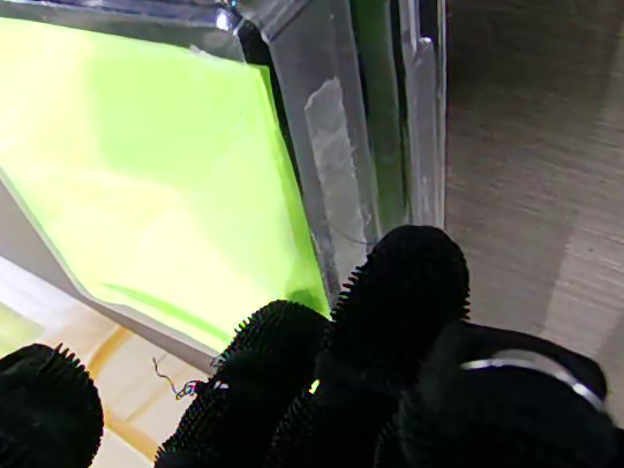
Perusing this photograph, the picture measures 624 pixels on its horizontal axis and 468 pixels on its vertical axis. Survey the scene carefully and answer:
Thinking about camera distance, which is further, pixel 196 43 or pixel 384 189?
pixel 384 189

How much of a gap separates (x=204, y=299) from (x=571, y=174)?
9.8 centimetres

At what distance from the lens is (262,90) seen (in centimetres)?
10.7

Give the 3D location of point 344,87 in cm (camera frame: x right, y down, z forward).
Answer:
(0.5, -2.7, 12.1)

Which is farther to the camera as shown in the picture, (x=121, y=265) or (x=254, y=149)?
(x=121, y=265)

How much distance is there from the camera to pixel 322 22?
0.11 m

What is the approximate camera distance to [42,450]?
0.11 metres

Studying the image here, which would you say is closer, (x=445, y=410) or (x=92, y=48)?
(x=445, y=410)

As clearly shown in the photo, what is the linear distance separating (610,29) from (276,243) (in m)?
0.08

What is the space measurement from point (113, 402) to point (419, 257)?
30.3cm

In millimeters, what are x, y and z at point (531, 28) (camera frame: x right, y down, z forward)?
(44, -41, 138)

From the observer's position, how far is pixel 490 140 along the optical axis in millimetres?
162

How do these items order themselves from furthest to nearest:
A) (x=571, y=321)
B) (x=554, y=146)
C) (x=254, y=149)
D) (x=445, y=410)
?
(x=571, y=321), (x=554, y=146), (x=254, y=149), (x=445, y=410)

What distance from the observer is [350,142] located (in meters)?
0.13

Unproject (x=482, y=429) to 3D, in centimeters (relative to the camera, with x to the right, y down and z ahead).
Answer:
(2.3, 2.6, 8.7)

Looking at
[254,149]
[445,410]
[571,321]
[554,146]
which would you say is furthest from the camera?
[571,321]

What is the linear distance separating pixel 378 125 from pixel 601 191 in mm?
57

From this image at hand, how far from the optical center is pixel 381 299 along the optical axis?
0.419ft

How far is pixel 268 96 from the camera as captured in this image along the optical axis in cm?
10.8

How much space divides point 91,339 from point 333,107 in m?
0.34

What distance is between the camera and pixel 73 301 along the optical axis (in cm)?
44.3

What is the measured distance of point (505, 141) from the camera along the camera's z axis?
0.16m

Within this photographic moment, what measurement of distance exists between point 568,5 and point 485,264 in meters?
0.08
